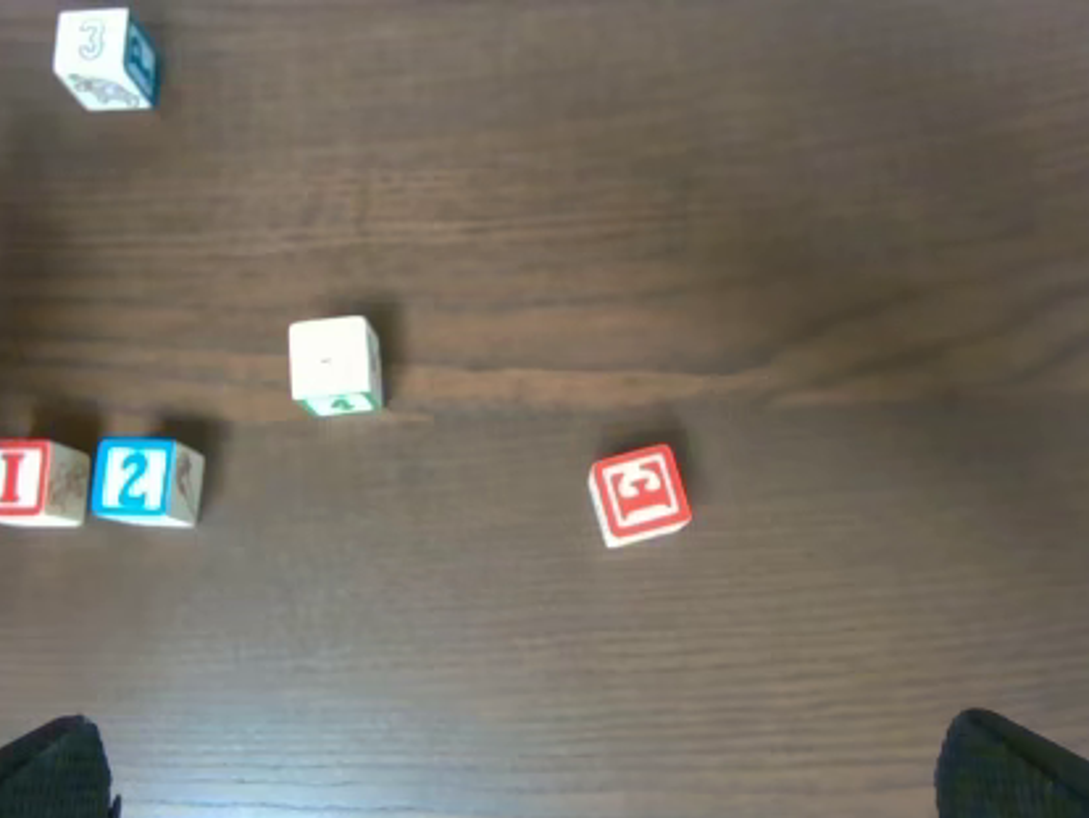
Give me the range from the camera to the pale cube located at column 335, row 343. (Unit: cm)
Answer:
32.6cm
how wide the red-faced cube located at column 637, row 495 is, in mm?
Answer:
32mm
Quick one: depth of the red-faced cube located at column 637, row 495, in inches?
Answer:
12.2in
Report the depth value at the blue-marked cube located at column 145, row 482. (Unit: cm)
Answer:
31.9cm
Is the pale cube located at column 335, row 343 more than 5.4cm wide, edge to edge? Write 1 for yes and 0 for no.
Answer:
0
